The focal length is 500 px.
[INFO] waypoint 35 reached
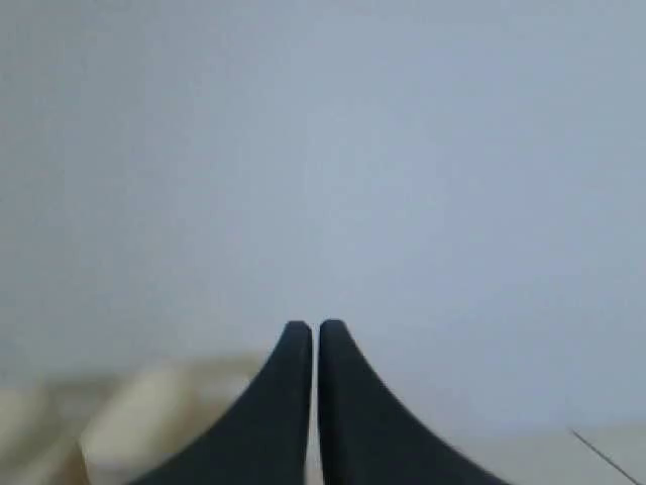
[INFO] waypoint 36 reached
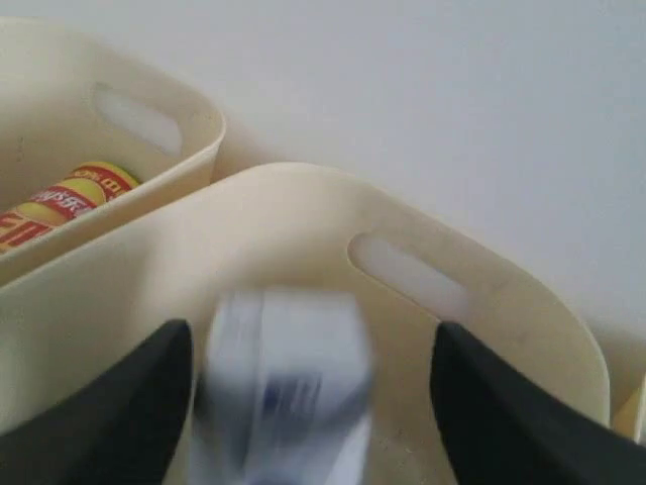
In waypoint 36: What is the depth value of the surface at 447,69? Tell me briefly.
Around 9.0 inches.
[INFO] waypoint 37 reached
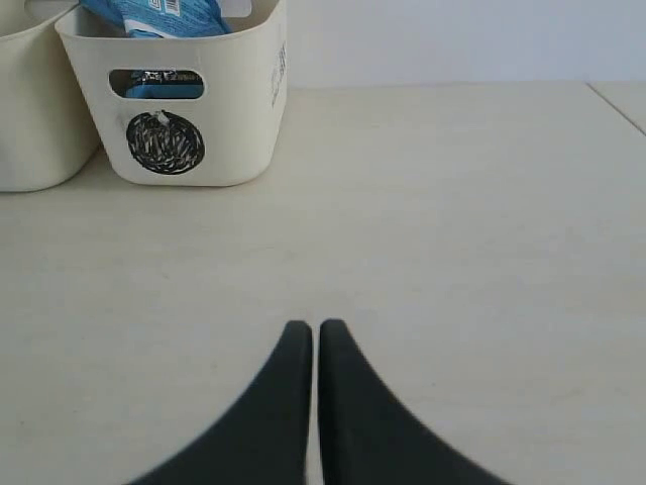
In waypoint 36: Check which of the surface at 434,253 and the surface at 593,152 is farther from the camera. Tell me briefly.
the surface at 434,253
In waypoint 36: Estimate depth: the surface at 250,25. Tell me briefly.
Maybe 10.6 inches.
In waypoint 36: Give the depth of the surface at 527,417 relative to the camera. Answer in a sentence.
The camera is 3.1 inches from the surface at 527,417.
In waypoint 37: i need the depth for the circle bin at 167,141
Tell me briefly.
About 17.2 inches from the camera.
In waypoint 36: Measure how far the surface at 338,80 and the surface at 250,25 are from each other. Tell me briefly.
About 2.3 inches, straight-line.
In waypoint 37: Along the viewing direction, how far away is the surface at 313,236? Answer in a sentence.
It's about 16.2 inches away.
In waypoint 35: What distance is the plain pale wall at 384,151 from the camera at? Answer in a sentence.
It's about 25.5 inches away.
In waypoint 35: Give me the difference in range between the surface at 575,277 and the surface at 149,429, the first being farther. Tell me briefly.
6.9 inches.
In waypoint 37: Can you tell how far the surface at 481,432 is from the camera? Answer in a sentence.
It's 10.7 inches away.
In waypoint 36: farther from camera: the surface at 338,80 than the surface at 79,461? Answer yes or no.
yes
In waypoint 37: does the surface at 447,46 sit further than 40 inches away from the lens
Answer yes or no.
no
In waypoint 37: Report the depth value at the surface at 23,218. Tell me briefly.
17.3 inches.
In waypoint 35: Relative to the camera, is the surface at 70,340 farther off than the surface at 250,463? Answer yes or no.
yes
